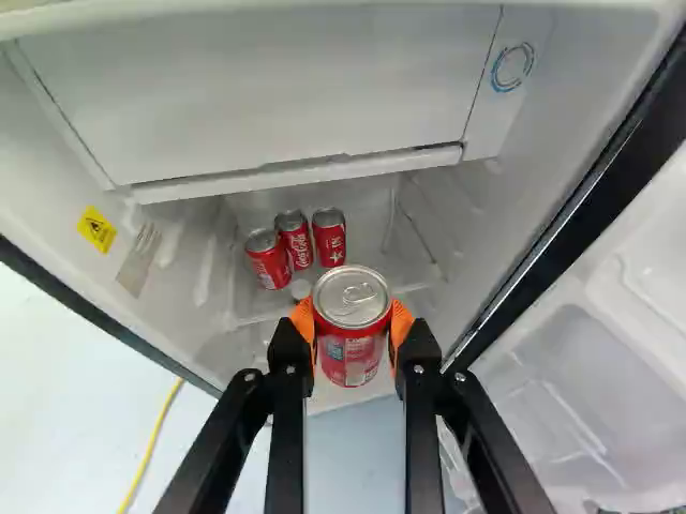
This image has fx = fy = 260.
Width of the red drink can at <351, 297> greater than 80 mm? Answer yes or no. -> no
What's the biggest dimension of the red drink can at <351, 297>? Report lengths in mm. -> 76
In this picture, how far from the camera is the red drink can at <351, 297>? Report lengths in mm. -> 141
